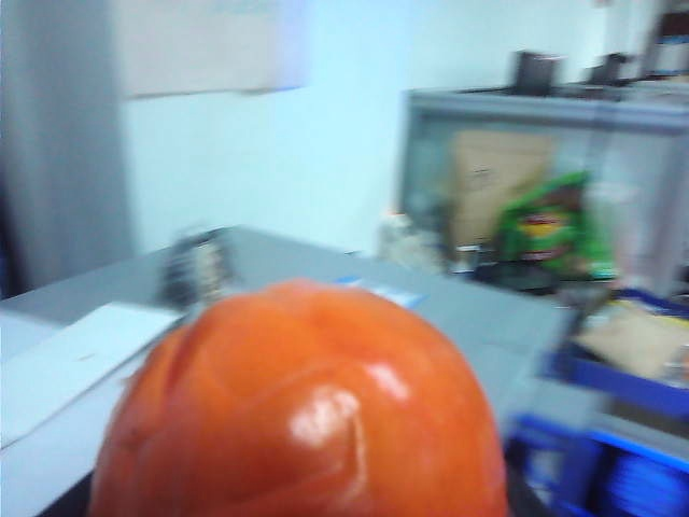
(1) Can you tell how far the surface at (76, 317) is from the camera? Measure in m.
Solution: About 0.296 m.
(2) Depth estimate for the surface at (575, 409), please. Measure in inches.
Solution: About 9.7 in.
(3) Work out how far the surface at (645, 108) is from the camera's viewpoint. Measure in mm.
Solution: About 872 mm.
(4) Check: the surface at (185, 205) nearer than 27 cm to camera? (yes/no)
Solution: No.
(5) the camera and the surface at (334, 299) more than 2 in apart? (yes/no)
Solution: Yes.
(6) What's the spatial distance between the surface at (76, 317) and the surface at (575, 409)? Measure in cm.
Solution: About 28.5 cm.
